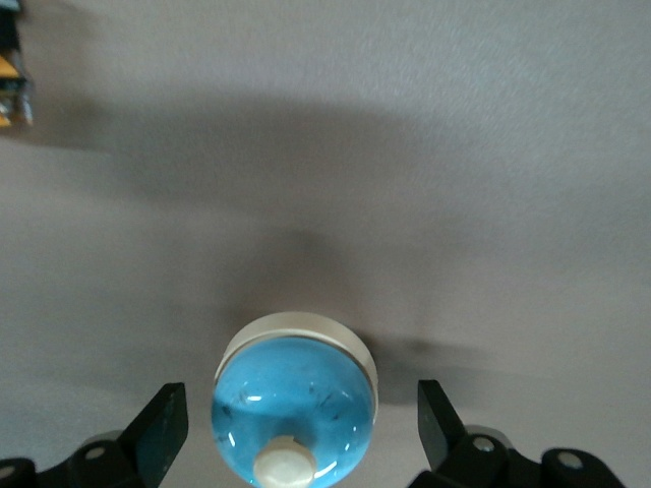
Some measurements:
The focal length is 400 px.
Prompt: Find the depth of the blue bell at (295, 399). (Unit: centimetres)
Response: I'd estimate 12.5 centimetres.

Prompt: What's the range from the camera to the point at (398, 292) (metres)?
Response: Estimated at 0.145 metres.

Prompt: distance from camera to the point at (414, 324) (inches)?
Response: 5.9 inches or so.

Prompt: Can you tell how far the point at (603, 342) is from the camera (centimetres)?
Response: Approximately 14.7 centimetres.

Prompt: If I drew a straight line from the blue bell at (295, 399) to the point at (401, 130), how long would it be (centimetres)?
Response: Around 9.3 centimetres, point to point.

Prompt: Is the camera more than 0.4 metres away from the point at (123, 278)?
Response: No

